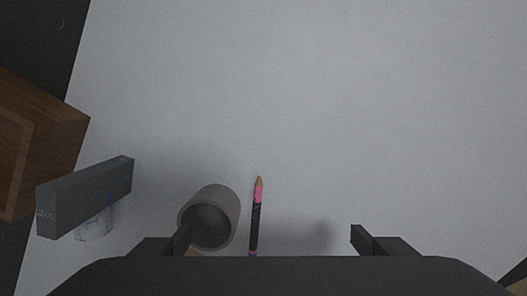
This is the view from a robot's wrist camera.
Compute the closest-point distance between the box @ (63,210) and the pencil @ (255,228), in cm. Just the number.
10
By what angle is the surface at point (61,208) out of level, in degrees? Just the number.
90
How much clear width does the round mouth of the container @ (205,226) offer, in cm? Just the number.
4
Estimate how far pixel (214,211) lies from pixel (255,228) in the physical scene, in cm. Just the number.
4
